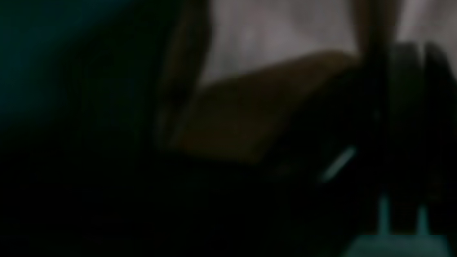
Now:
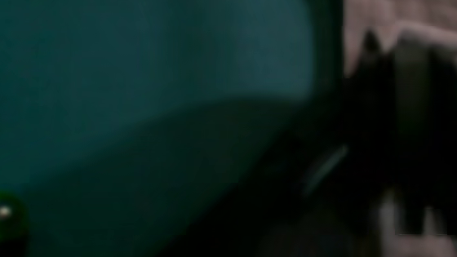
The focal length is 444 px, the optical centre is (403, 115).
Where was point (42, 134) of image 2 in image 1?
out of view
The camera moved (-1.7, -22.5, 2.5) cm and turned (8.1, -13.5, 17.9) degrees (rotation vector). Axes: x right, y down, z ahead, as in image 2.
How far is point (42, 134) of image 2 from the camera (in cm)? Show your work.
Same point in image 1: out of view, so can't triangulate
Depth by eye ~ 13.3 cm
